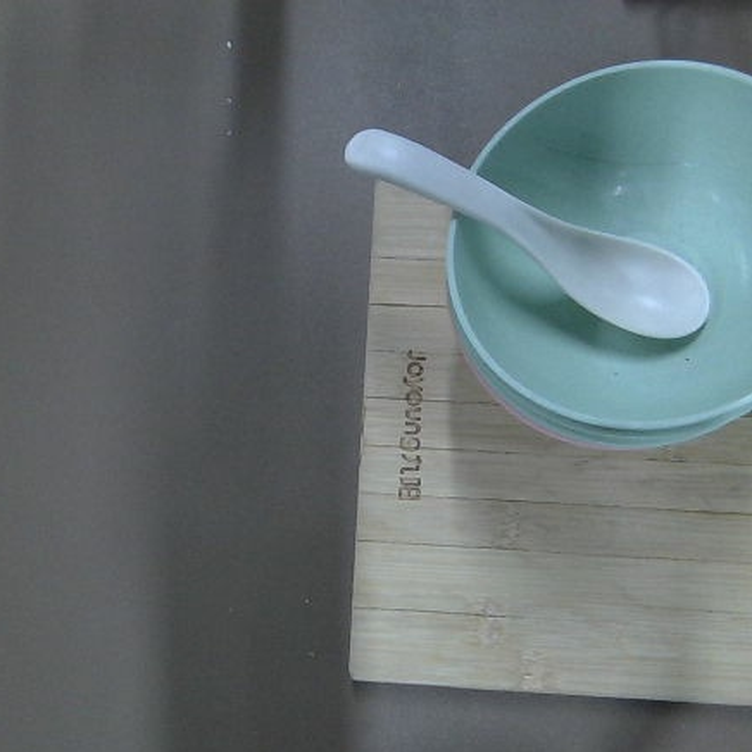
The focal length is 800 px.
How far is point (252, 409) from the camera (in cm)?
39.4
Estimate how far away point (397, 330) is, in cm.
38.4
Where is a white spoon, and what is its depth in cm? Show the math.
Location: (630, 283)
Opposite edges: (345, 160), (706, 316)
Span in the image = √((706 - 345)² + (316 - 160)²) = 393 px
Physical span ≈ 15.1 cm
Distance = focal length · physical span / span in the image = 800 · 15.1 / 393 = 30.7 cm
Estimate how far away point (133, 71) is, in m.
0.411
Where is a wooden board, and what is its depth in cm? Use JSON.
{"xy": [551, 568], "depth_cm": 37.2}
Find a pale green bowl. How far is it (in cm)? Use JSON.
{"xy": [683, 156], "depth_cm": 31.0}
